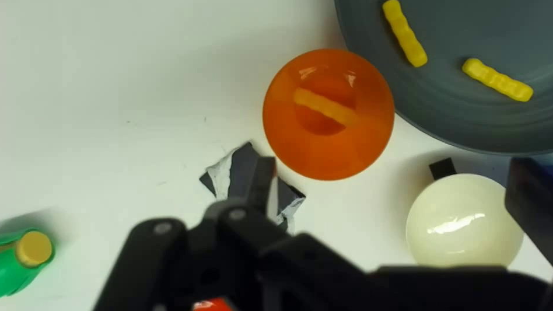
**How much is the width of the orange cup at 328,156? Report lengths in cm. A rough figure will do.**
8 cm or so.

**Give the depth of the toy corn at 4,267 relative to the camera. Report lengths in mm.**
Maybe 307 mm.

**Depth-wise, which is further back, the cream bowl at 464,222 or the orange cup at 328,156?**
The cream bowl, it's more distant.

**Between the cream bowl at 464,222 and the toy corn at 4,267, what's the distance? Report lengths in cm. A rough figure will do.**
34 cm or so.

